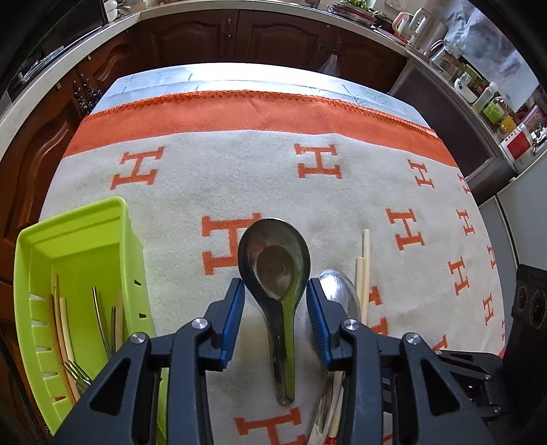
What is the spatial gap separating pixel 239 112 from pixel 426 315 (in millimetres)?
294

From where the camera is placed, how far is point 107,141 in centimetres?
16.3

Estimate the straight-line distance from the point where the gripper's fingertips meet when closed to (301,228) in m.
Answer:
0.056

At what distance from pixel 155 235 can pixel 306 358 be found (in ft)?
0.461

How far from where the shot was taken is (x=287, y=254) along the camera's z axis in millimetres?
113

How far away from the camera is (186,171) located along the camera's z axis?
0.542 ft

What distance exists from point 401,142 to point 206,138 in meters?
0.280

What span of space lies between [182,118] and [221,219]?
133 millimetres

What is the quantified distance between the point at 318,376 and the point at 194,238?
134mm

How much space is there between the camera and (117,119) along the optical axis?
177 mm

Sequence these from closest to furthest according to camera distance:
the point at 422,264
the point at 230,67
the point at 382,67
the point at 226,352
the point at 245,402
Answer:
the point at 226,352
the point at 245,402
the point at 422,264
the point at 230,67
the point at 382,67

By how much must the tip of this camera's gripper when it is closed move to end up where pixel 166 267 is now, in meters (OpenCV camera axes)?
(-0.074, -0.010, 0.002)

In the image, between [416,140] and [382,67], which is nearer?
[416,140]

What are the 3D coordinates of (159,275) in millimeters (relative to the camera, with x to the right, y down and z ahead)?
(-79, 30, 130)

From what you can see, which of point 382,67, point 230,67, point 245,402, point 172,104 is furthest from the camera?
point 382,67

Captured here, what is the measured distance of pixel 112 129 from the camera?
0.559 ft

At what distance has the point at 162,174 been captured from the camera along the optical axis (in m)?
0.160

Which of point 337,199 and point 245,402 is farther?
point 337,199

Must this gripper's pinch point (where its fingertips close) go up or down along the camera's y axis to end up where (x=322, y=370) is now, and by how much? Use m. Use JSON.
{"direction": "down", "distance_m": 0.064}

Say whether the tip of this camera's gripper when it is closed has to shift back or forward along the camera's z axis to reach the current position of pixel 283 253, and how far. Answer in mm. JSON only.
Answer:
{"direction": "back", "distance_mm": 18}

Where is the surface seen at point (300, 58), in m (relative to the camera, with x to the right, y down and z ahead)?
(0.112, -0.685, 0.614)

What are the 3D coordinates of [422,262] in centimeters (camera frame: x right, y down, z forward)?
(15.6, 3.1, 17.7)

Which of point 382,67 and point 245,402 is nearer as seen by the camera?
point 245,402

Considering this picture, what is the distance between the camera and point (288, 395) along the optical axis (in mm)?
104

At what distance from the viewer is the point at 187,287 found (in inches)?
5.16

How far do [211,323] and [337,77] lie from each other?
0.975m

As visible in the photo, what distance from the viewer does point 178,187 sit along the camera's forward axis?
158 mm
